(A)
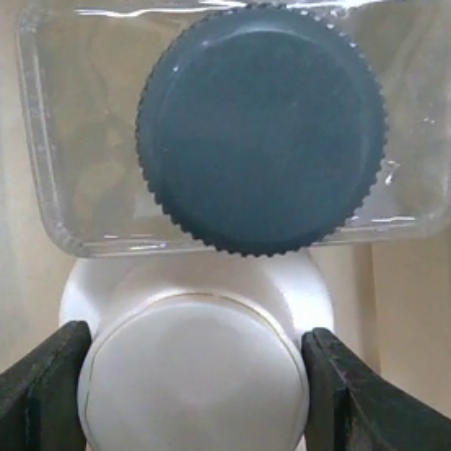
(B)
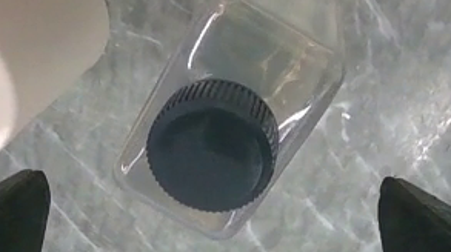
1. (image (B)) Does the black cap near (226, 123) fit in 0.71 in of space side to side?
No
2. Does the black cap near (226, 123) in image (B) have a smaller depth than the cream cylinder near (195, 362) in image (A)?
No
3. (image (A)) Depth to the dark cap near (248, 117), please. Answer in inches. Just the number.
3.4
